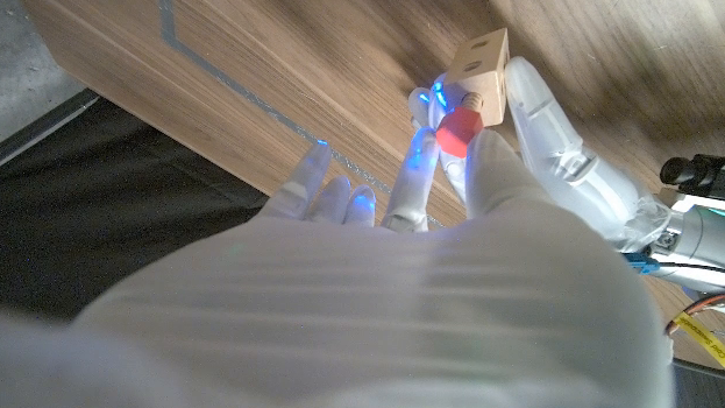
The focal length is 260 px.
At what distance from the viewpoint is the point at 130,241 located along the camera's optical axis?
0.472 m

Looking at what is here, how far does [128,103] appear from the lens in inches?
19.85

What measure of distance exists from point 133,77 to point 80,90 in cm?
16.5

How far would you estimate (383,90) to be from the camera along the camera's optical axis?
0.323 metres

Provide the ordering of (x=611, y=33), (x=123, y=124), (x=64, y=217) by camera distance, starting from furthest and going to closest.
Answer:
(x=123, y=124) → (x=64, y=217) → (x=611, y=33)

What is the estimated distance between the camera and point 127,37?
384mm

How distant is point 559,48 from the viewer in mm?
238

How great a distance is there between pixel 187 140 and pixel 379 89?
0.436 meters

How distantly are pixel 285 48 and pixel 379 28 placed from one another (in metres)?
0.122

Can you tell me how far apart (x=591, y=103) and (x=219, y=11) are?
416mm

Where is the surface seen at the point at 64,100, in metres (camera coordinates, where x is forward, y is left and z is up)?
(0.497, 0.557, 0.177)

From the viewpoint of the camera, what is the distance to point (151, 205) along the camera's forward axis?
19.87 inches

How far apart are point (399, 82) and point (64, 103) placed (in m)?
0.628

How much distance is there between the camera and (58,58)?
1.535 feet

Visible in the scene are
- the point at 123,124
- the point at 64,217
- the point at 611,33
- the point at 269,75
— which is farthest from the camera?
the point at 123,124

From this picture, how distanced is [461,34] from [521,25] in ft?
0.166

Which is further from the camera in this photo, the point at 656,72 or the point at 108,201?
the point at 108,201

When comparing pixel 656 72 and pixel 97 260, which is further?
pixel 97 260

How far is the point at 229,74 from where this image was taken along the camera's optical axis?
1.235 ft

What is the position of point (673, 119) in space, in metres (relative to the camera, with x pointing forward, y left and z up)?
(0.249, -0.299, 0.075)

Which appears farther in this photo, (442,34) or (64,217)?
(64,217)

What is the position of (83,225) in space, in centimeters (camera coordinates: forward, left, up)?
(44.9, 48.0, -3.5)

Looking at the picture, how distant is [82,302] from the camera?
41.7 cm
